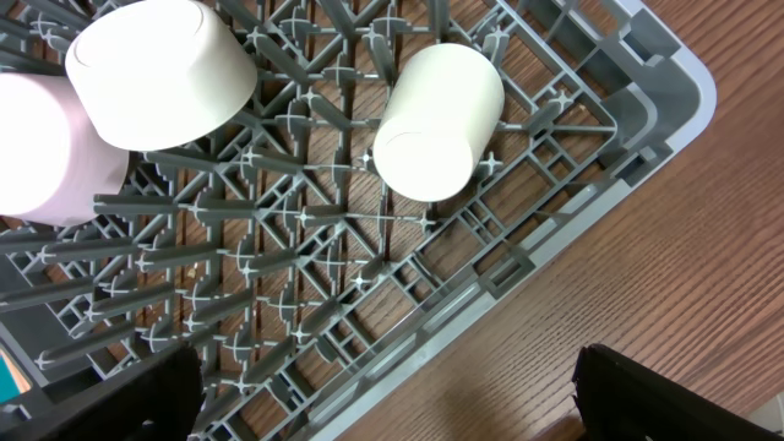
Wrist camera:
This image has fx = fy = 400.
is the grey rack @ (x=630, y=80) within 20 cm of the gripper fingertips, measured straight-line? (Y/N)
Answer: N.
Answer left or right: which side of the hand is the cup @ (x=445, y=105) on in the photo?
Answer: Right.
